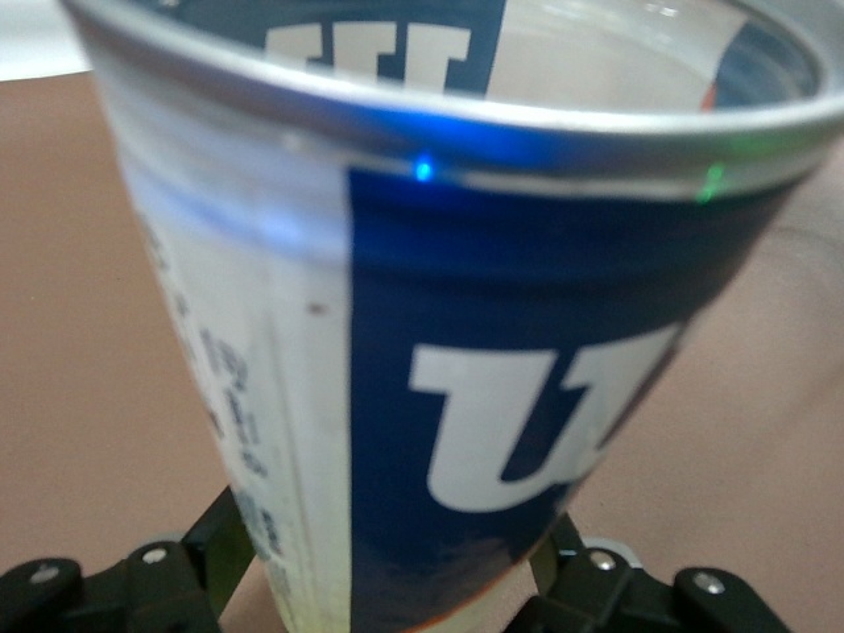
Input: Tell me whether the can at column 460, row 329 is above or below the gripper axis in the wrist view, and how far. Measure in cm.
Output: It's 7.1 cm up.
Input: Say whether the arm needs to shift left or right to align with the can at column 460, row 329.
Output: Right, as far as I can tell.
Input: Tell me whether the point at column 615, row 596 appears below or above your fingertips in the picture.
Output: The point at column 615, row 596 appears below the fingertips in the picture.
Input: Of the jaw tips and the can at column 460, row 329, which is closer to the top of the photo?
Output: The can at column 460, row 329 is nearer the top of the photo than the jaw tips.
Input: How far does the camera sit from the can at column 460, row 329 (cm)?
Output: Roughly 5.1 cm.
